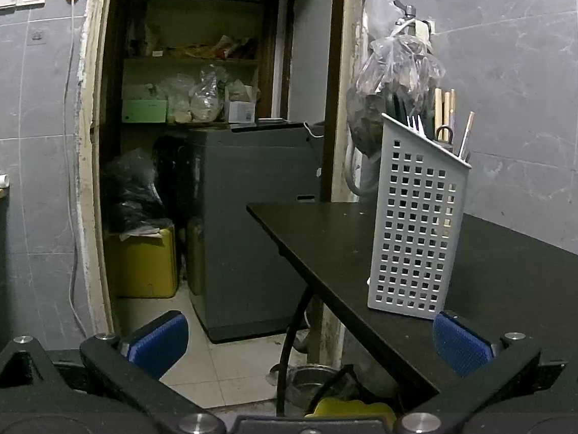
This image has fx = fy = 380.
Carrying the open doorway to the utensil basket at 415,222 means a horizontal move to the right in the frame.
Pushing the utensil basket at 415,222 to the open doorway moves it, in depth from the camera, farther
In this shot, the vertical image direction of the utensil basket at 415,222 with respect to the open doorway is down.
